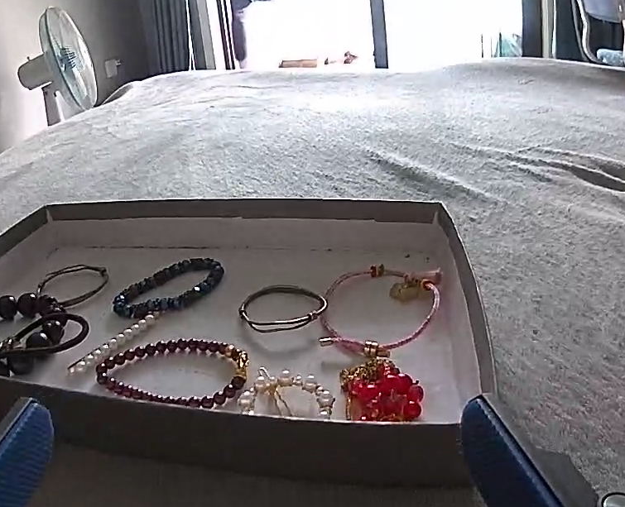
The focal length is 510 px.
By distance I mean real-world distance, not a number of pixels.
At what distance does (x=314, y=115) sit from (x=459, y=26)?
7.123ft

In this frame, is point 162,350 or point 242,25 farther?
point 242,25

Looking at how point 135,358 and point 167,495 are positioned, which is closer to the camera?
point 167,495

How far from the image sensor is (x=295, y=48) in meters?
2.903

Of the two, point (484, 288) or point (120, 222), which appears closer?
point (484, 288)

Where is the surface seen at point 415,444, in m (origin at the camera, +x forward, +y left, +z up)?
(0.161, -0.036, -0.064)

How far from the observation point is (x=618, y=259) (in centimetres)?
30.7

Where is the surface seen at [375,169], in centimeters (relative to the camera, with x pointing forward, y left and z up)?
(49.2, -6.2, 8.2)

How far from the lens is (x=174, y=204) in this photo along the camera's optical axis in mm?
344

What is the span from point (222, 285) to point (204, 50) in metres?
2.448

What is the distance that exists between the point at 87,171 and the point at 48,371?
362mm

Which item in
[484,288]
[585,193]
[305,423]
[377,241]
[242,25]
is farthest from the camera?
[242,25]

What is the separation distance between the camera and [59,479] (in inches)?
6.74

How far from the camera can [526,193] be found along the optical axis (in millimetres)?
409

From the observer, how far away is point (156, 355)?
0.248 meters

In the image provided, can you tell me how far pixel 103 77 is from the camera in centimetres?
220.1

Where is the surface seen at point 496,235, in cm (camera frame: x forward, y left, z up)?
(34.9, -13.2, 1.3)

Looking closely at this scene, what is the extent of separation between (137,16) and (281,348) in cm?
271.8

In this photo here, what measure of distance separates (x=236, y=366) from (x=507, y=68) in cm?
89.1

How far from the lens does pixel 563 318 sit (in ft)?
0.843

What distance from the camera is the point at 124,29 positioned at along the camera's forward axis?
2328 millimetres

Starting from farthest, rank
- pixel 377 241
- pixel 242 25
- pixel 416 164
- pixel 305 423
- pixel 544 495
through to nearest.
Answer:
pixel 242 25 > pixel 416 164 > pixel 377 241 > pixel 305 423 > pixel 544 495

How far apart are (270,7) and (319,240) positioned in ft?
9.608
